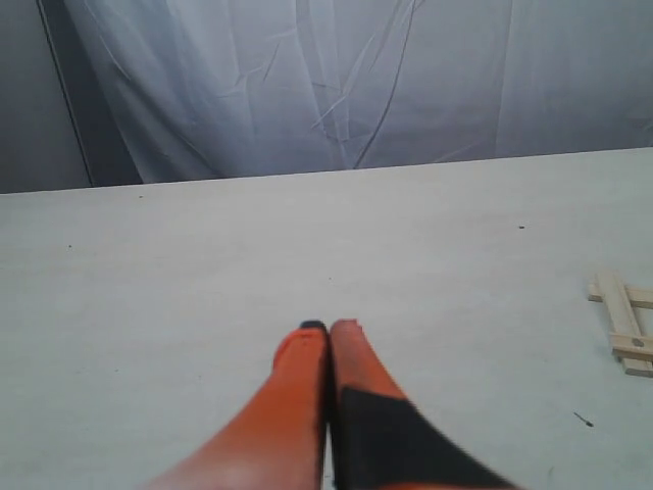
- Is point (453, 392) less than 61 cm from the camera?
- yes
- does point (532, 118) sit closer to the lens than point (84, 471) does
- no
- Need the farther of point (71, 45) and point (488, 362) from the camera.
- point (71, 45)
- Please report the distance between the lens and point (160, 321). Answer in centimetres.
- 42.7 cm
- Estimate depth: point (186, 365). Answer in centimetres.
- 37.9 cm
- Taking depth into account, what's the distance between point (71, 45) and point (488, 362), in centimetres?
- 79.3 cm
